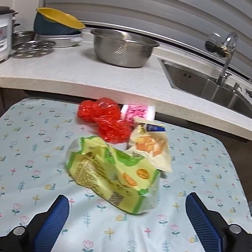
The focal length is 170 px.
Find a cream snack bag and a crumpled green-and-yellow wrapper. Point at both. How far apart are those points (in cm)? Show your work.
Cream snack bag: at (151, 145), depth ≈ 35.6 cm
Crumpled green-and-yellow wrapper: at (114, 176), depth ≈ 25.0 cm
Offset in the image plane ≈ 8.5 cm
Depth offset = 35.6 - 25.0 = 10.6 cm
Straight-line distance = √(offset in the image plane² + depth offset²) = √(8.5² + 10.6²) = 13.6 cm
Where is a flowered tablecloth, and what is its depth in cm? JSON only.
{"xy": [15, 179], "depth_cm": 26.8}
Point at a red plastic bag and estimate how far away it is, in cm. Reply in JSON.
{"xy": [105, 119], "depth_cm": 35.9}
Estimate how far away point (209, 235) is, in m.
0.076
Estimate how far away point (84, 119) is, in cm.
40.1
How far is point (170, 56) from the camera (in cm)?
85.1
